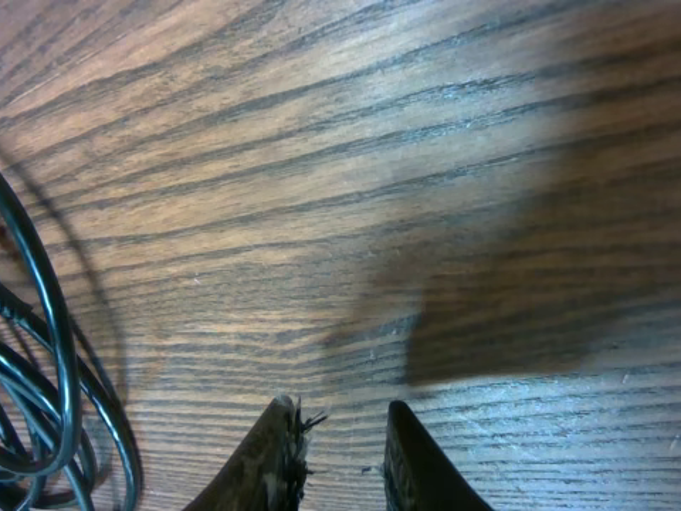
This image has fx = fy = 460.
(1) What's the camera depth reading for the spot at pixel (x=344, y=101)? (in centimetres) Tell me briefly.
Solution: Looks like 8.3 centimetres.
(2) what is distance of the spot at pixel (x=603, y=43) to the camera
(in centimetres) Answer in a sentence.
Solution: Its depth is about 6.5 centimetres.
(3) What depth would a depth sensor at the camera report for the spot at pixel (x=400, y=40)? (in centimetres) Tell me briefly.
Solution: Close to 7.5 centimetres.
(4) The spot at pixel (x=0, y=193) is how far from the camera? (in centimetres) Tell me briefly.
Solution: About 12.1 centimetres from the camera.
